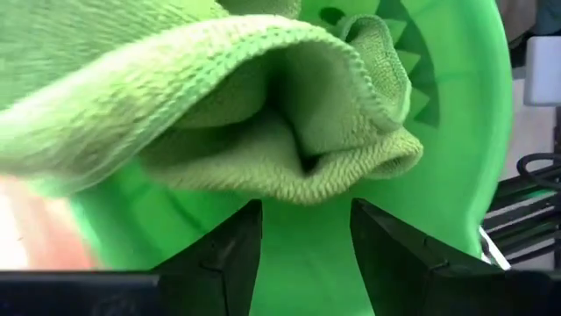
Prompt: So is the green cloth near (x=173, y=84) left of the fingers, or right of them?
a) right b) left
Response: b) left

